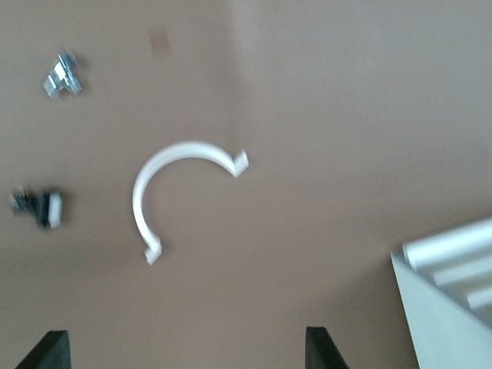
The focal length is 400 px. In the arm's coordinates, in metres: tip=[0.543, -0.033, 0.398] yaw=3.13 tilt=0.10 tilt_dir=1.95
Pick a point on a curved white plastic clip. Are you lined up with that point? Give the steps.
Curved white plastic clip: pixel (173, 153)
Spot straight below the gripper: (195, 177)
Gap right in the image ≈ -0.029 m
Gap up in the image ≈ 0.037 m
Image right, in the arm's axes = (cos(yaw), sin(yaw)) = (cos(3.13), sin(3.13)) = (-1.000, 0.012)
Image up, in the arm's axes = (-sin(yaw), cos(yaw)) = (-0.012, -1.000)
Move = gap right × image right + gap up × image up = -0.029 × (-1.000, 0.012) + 0.037 × (-0.012, -1.000) = (0.029, -0.037) m
Goal = tip + move = (0.543, -0.033) + (0.029, -0.037) = (0.572, -0.070) m
Distance to move = √(0.029² + (-0.037)²) = 0.047 m
Lined up (within 0.02 m)? 0.047 ≥ 0.02, so no
